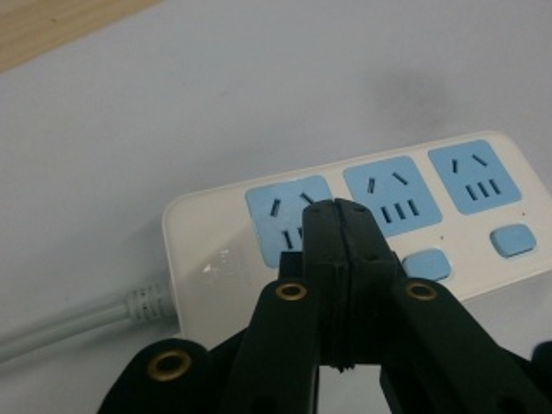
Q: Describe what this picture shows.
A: A black gripper is held over a white power strip with blue socket panels and blue buttons, lying on a pale surface.
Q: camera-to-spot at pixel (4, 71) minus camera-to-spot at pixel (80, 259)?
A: That's about 2.5 inches.
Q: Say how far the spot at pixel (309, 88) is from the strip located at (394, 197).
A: Roughly 3.8 inches.
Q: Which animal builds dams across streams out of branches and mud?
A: Beavers build dams across streams using branches and mud.
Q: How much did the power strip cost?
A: The photo doesn't show its price, so I can't tell.
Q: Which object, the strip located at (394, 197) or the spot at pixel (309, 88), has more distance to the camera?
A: It's the spot at pixel (309, 88).
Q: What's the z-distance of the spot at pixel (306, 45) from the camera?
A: 9.3 inches, roughly.
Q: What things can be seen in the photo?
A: A power strip with its cord, a black gripper, and a pale surface.
